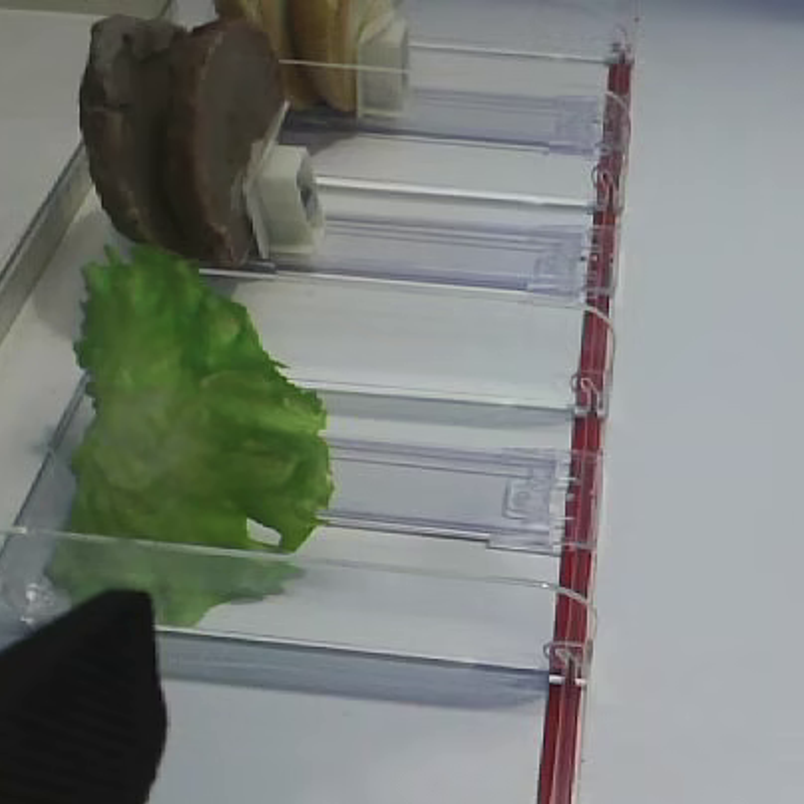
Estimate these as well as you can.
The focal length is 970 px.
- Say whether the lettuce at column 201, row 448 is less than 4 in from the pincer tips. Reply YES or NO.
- NO
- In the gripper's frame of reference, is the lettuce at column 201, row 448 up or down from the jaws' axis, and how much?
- 1.3 in down
